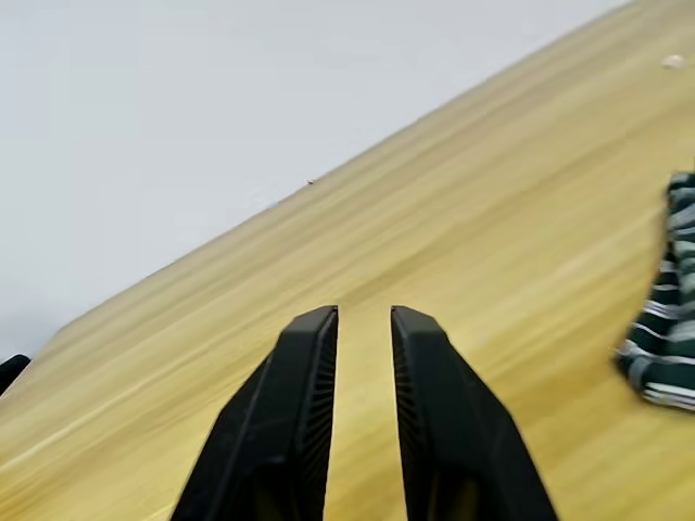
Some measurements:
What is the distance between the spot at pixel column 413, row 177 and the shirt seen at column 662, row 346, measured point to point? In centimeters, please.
42.2 centimeters.
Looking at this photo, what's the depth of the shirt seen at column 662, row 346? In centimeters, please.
17.4 centimeters.
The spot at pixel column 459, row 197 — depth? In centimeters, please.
41.5 centimeters.
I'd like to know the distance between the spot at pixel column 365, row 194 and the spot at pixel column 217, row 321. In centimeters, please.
31.4 centimeters.
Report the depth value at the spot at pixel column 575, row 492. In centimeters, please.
15.0 centimeters.
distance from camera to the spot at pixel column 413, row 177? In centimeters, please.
53.6 centimeters.
